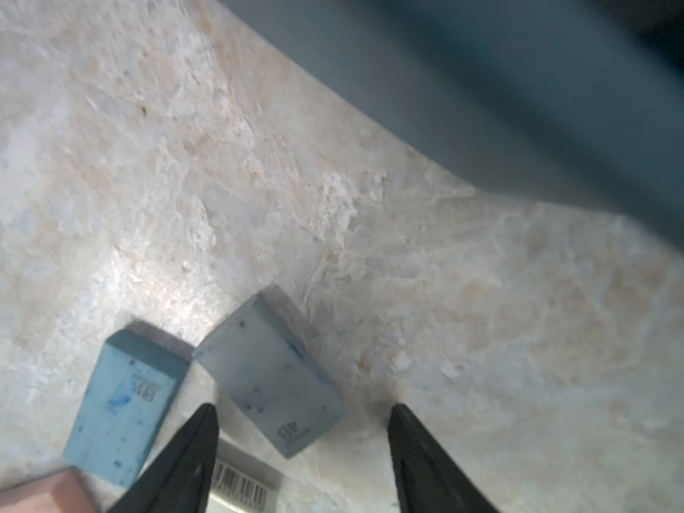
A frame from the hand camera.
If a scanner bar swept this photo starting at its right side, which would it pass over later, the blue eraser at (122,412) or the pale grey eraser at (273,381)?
The blue eraser
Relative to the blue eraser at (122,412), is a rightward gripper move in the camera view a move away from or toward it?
Away from
